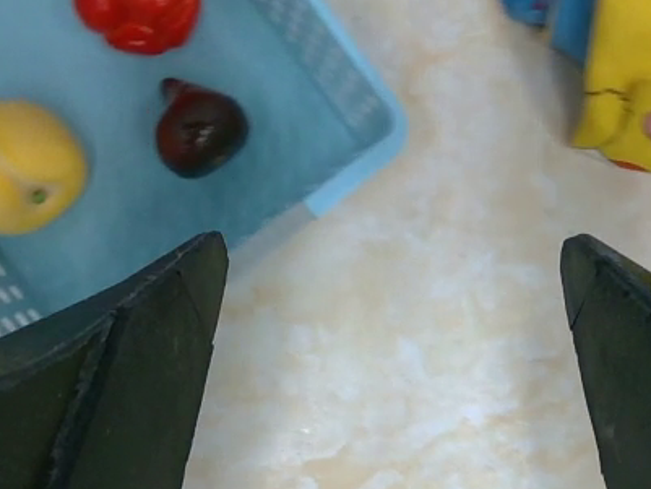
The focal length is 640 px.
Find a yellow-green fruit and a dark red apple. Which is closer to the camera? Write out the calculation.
Yellow-green fruit: pixel (10, 164), depth ≈ 29.3 cm
Dark red apple: pixel (205, 127), depth ≈ 32.4 cm
Comparison: 29.3 < 32.4
Answer: yellow-green fruit
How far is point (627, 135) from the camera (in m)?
0.37
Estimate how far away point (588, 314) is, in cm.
13.0
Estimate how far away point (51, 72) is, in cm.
35.1
